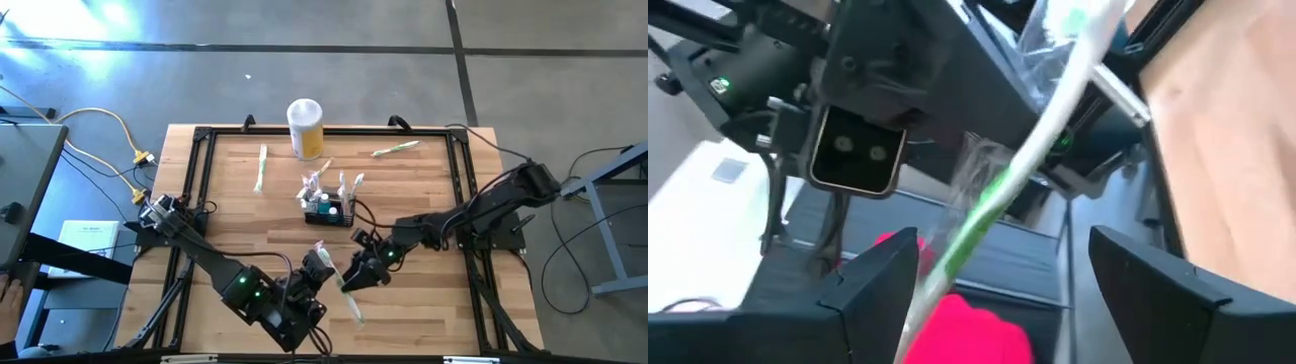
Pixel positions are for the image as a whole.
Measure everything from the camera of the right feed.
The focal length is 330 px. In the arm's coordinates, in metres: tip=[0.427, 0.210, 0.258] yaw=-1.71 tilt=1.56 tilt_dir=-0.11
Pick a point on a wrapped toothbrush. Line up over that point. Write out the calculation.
Wrapped toothbrush: at (997, 203)
Where the gripper would land: (1009, 237)
Offset right in the image ≈ 0.016 m (as if seen from straight overhead; perspective puts the point's pixel left of the landing spot)
Offset up in the image ≈ -0.013 m (as if seen from straight overhead; perspective puts the point's pixel above the landing spot)
Image right, in the arm's axes = (cos(yaw), sin(yaw)) = (cos(-1.71), sin(-1.71)) = (-0.139, -0.990)
Image up, in the arm's axes = (-sin(yaw), cos(yaw)) = (0.990, -0.139)
Move = offset right × image right + offset up × image up = 0.016 × (-0.139, -0.990) + (-0.013) × (0.990, -0.139) = (-0.015, -0.014) m
Goal = tip + move = (0.427, 0.210) + (-0.015, -0.014) = (0.412, 0.196) m
Length of the move = √((-0.015)² + (-0.014)²) = 0.021 m
Lined up before moving (within 0.02 m)? 0.021 ≥ 0.02, so no
